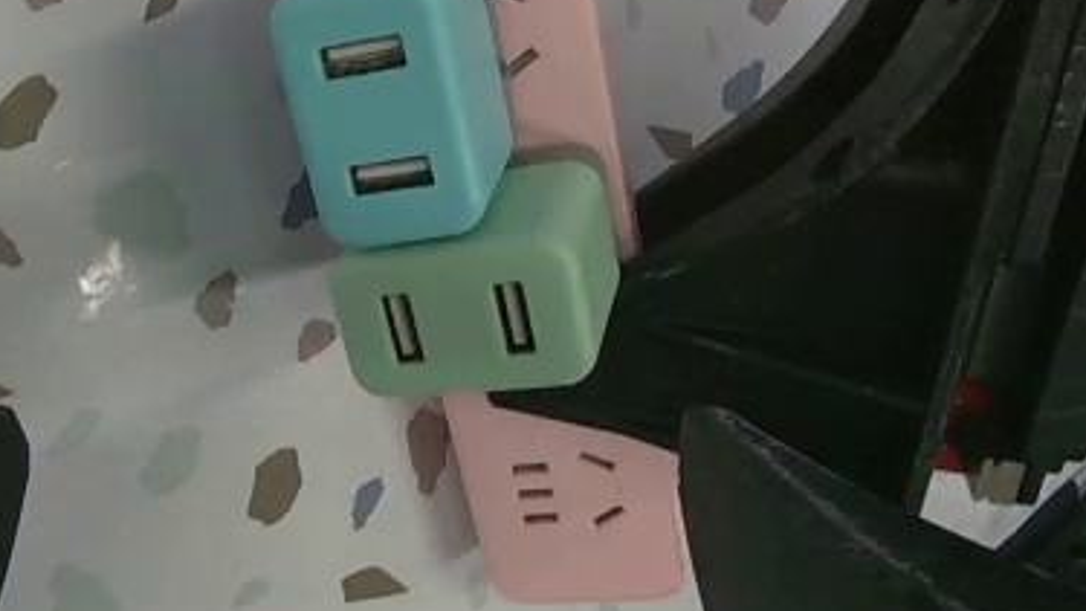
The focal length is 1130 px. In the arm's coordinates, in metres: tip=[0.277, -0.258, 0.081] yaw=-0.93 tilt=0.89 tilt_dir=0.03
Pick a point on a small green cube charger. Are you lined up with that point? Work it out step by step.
Small green cube charger: at (490, 308)
Where the gripper would land, going straight down: (130, 329)
Error right in the picture ≈ 0.029 m
Error up in the picture ≈ 0.012 m
Picture right, in the arm's axes = (cos(yaw), sin(yaw)) = (cos(-0.93), sin(-0.93)) = (0.598, -0.802)
Picture up, in the arm's axes = (-sin(yaw), cos(yaw)) = (0.802, 0.598)
Move = error right · picture right + error up · picture up = 0.029 · (0.598, -0.802) + 0.012 · (0.802, 0.598) = (0.027, -0.016) m
Target = tip + move = (0.277, -0.258) + (0.027, -0.016) = (0.304, -0.274) m
Length of the move = √(0.027² + (-0.016)²) = 0.031 m
Lined up (within 0.02 m)? 0.031 ≥ 0.02, so no
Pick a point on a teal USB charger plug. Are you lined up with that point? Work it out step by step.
Teal USB charger plug: at (386, 53)
Where the gripper would land, going straight down: (130, 329)
Error right in the picture ≈ 0.013 m
Error up in the picture ≈ 0.049 m
Picture right, in the arm's axes = (cos(yaw), sin(yaw)) = (cos(-0.93), sin(-0.93)) = (0.598, -0.802)
Picture up, in the arm's axes = (-sin(yaw), cos(yaw)) = (0.802, 0.598)
Move = error right · picture right + error up · picture up = 0.013 · (0.598, -0.802) + 0.049 · (0.802, 0.598) = (0.047, 0.019) m
Target = tip + move = (0.277, -0.258) + (0.047, 0.019) = (0.324, -0.239) m
Length of the move = √(0.047² + 0.019²) = 0.051 m
Lined up (within 0.02 m)? 0.051 ≥ 0.02, so no
